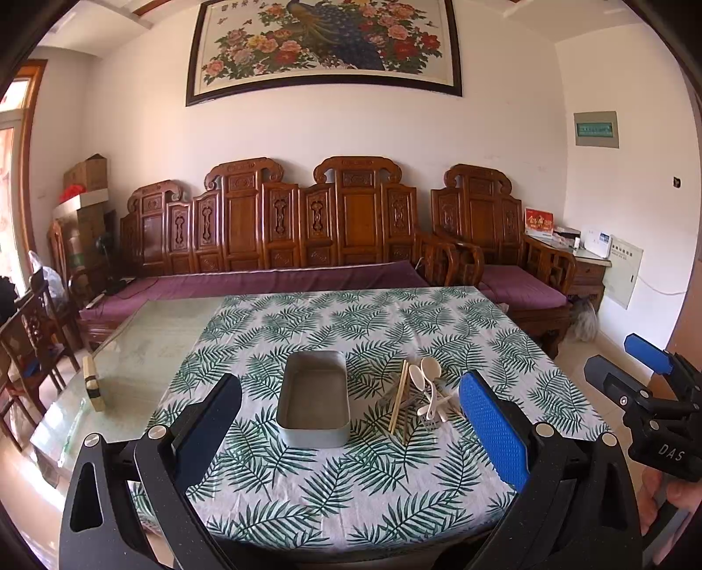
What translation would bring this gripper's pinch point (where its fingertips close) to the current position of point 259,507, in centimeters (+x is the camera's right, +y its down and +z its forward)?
(-13.2, 26.8, 15.7)

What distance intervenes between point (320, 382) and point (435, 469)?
11.52 inches

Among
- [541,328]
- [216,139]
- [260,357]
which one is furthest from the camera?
[216,139]

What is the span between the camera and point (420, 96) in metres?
1.298

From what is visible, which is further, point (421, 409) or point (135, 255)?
point (135, 255)

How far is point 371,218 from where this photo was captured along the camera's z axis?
5.020 feet

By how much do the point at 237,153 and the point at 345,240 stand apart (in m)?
0.889

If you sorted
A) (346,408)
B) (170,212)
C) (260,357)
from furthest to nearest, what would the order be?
(170,212), (260,357), (346,408)

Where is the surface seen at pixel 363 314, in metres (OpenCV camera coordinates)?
(0.040, 0.047, 0.815)

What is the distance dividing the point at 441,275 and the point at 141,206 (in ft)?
6.446

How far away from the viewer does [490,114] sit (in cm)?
133.7

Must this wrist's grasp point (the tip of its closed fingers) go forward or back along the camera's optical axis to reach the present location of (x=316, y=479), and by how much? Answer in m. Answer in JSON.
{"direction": "forward", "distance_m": 0.212}

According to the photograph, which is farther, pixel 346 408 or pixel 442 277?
pixel 442 277

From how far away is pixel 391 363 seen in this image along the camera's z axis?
60.2 cm

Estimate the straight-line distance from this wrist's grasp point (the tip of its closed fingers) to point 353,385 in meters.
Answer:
0.435

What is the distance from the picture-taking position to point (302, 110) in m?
1.315

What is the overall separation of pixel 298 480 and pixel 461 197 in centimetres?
168.7

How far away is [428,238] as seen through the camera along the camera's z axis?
52.04 inches

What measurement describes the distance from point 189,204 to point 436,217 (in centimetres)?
157.5

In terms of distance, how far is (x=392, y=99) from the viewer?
1.309 meters

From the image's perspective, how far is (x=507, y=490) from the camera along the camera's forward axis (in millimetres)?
286

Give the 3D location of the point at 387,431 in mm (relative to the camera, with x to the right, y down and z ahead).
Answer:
(65, 233, 430)

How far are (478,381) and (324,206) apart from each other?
153.0 centimetres

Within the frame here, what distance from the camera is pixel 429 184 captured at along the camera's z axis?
5.051 ft

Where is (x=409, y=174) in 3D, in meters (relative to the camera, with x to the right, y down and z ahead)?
(0.361, -0.766, 1.514)

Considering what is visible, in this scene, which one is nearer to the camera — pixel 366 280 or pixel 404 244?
pixel 366 280

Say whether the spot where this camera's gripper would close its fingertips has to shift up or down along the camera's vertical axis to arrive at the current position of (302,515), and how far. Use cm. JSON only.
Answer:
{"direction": "down", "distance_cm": 26.9}
